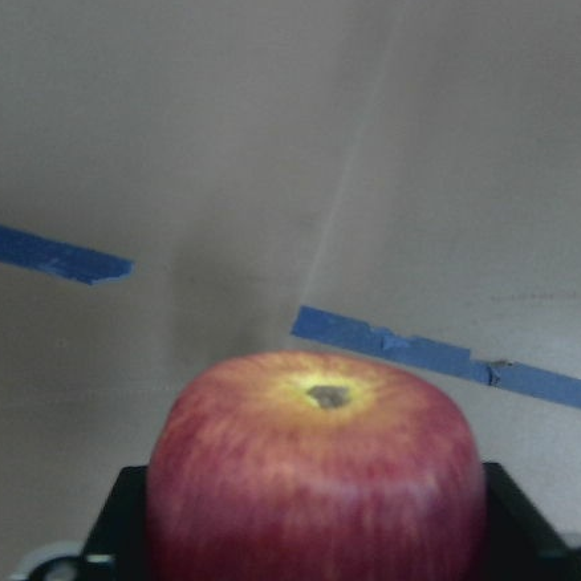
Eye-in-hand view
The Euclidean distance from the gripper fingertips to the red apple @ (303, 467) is 2.5 cm.
